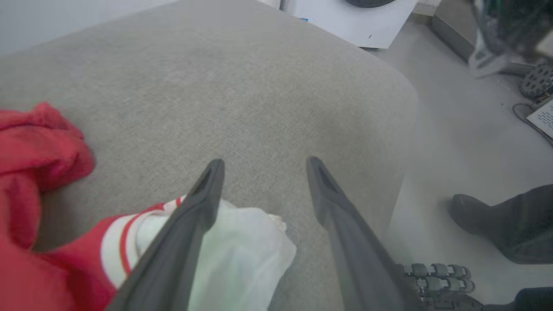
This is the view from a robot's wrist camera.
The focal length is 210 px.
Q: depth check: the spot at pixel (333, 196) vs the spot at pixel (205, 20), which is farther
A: The spot at pixel (205, 20)
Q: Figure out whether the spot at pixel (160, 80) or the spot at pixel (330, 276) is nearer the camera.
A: The spot at pixel (330, 276)
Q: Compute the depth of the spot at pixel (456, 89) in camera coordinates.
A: 118 cm
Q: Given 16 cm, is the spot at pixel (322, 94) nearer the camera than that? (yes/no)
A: No
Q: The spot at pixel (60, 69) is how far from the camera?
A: 23 cm
